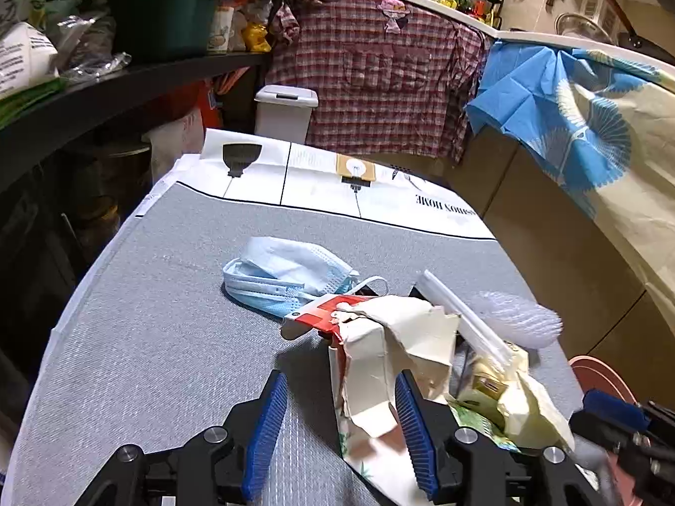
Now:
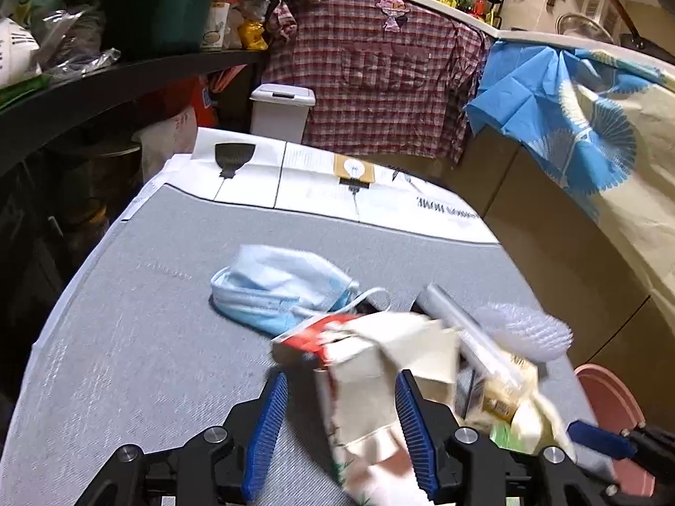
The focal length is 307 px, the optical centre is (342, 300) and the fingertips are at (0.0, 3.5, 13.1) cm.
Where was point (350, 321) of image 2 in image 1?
[359, 303]
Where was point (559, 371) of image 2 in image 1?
[550, 359]
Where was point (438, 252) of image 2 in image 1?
[436, 246]
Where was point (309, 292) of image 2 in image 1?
[313, 279]
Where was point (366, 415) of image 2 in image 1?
[371, 390]
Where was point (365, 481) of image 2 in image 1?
[366, 453]
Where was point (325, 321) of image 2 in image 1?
[336, 301]
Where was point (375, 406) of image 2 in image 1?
[380, 383]
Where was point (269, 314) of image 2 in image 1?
[277, 299]
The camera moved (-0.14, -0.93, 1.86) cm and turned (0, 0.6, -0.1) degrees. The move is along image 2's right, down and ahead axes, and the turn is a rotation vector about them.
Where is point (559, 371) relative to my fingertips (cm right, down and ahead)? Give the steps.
Match in image 1: (550, 359)
Lens distortion: too large to triangulate
Depth by eye: about 23.6 cm
Right of the camera: about 20.9 cm
Down from the camera: about 6.9 cm
From the fingertips = (right, down, depth) - fingertips = (20.9, 6.9, 23.6) - (0.0, 3.5, 13.1) = (20.9, 3.4, 10.5) cm
Between the fingers? no
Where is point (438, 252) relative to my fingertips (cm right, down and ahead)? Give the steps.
Match in image 1: (436, 246)
Lens distortion: small
Corrected for the turn = (436, 246) rotated by (0, -0.6, 0.1) degrees = (433, 246)
Disparity in y = 246 - 252 = -6 px, too small to triangulate
Depth by eye: about 33.3 cm
Right of the camera: about 10.9 cm
Down from the camera: about -5.4 cm
From the fingertips = (right, down, depth) - fingertips = (10.9, -5.4, 33.3) - (0.0, 3.5, 13.1) = (10.9, -8.9, 20.2) cm
Between the fingers? no
